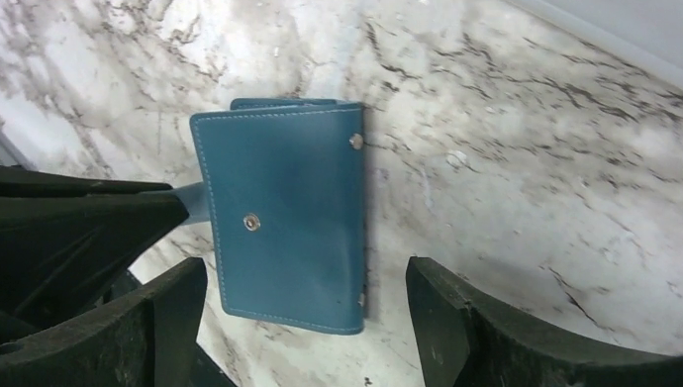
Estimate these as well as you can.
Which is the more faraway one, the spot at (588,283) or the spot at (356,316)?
spot at (356,316)
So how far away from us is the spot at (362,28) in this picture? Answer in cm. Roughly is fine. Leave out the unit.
17
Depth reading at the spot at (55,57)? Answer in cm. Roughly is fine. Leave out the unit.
34
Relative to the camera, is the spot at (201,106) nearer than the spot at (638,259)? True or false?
false
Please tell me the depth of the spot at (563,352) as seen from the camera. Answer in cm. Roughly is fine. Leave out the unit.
7
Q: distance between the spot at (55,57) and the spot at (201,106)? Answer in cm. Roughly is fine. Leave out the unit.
19
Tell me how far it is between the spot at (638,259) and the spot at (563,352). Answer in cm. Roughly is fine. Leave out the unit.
9
